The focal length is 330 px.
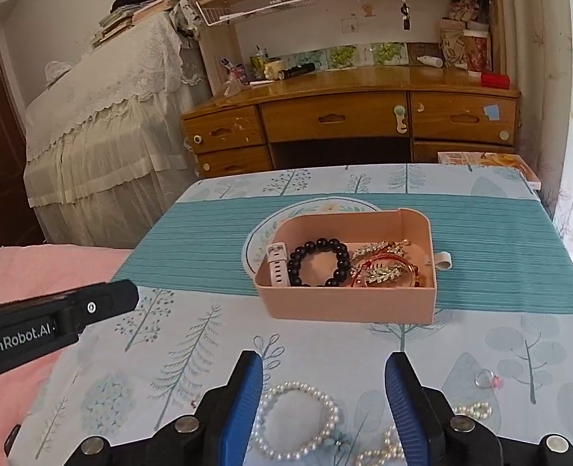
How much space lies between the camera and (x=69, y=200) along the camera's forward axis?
1944mm

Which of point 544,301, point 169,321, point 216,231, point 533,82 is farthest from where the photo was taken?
point 533,82

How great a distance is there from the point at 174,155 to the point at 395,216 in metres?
1.327

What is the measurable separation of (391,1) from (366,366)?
5.416 feet

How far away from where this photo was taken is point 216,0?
1.341 m

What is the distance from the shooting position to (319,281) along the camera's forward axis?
1.351 ft

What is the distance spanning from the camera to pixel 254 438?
27.2 cm

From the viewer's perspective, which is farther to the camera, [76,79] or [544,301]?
[76,79]

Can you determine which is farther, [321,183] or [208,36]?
[208,36]

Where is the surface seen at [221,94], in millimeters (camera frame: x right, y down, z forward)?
(-339, -709, 1579)

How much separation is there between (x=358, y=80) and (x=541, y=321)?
1116 millimetres

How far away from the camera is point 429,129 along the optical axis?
1047 mm

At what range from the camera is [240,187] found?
28.41 inches

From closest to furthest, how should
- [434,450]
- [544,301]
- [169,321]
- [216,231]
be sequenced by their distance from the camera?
[434,450] < [544,301] < [169,321] < [216,231]

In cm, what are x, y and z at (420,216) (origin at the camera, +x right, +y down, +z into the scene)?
(17.0, -2.4, 40.3)

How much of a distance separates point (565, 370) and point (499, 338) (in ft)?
0.277

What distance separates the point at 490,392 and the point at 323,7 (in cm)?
176.3

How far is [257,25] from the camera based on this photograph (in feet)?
5.220

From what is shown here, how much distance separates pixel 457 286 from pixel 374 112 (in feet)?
2.918

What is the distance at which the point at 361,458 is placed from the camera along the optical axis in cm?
23.1

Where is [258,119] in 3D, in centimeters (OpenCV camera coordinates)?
(-11.8, -45.5, 127.8)

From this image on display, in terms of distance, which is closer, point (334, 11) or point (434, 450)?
point (434, 450)

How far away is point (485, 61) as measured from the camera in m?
1.011
